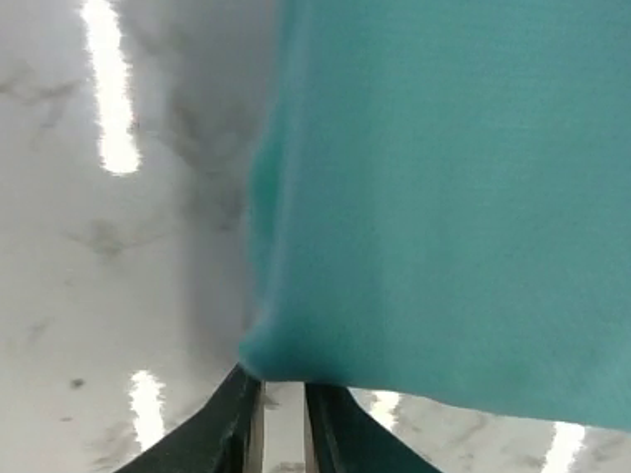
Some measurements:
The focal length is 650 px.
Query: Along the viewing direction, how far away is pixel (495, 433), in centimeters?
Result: The depth is 16.7 centimeters.
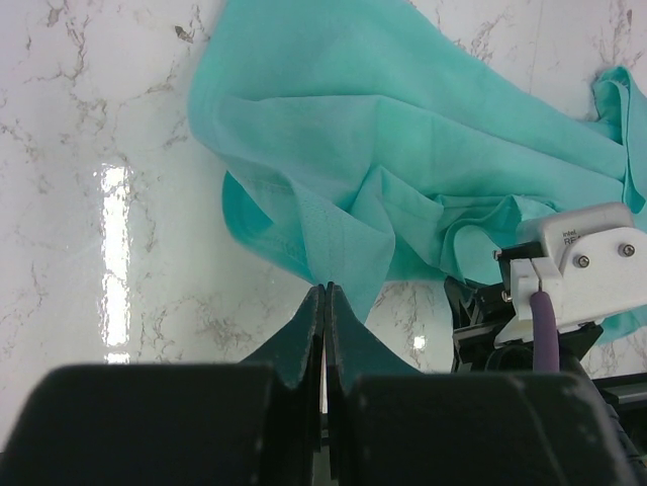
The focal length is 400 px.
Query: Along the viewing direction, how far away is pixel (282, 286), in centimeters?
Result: The depth is 30.6 centimeters.
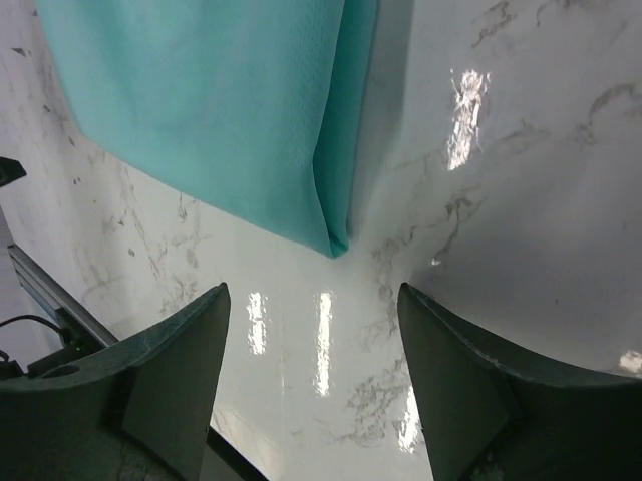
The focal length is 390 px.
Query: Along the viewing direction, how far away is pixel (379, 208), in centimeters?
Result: The depth is 14.7 centimeters.
